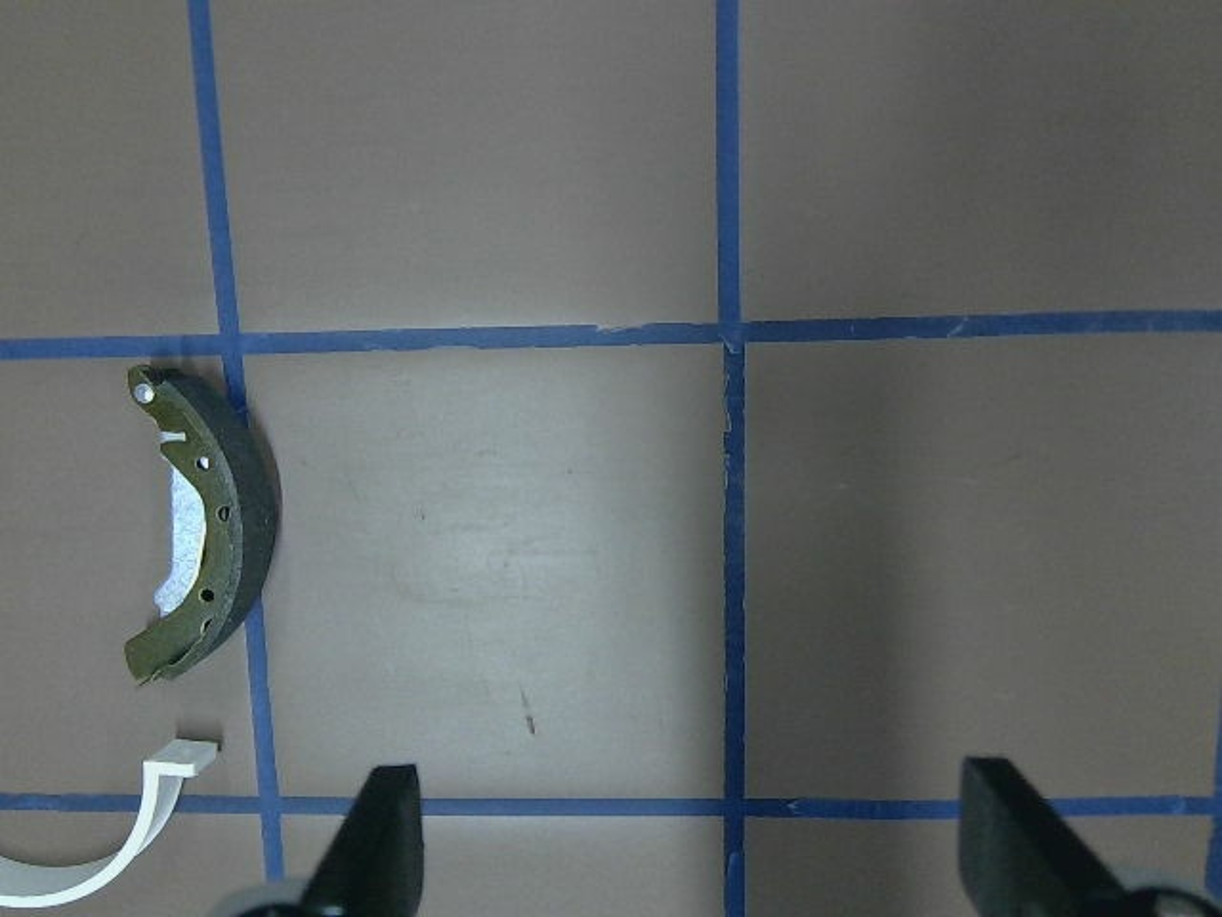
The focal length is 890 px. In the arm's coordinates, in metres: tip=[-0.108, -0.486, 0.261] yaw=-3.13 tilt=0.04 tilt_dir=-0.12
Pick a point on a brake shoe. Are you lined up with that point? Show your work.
Brake shoe: pixel (203, 528)
Where the gripper would land: (669, 520)
Offset right in the image ≈ -0.225 m
Offset up in the image ≈ 0.002 m
Image right, in the arm's axes = (cos(yaw), sin(yaw)) = (cos(-3.13), sin(-3.13)) = (-1.000, -0.012)
Image up, in the arm's axes = (-sin(yaw), cos(yaw)) = (0.012, -1.000)
Move = offset right × image right + offset up × image up = -0.225 × (-1.000, -0.012) + 0.002 × (0.012, -1.000) = (0.225, 0.001) m
New position = tip + move = (-0.108, -0.486) + (0.225, 0.001) = (0.117, -0.485) m
Length of the move = √(0.225² + 0.001²) = 0.225 m
Lined up (within 0.02 m)? 0.225 ≥ 0.02, so no
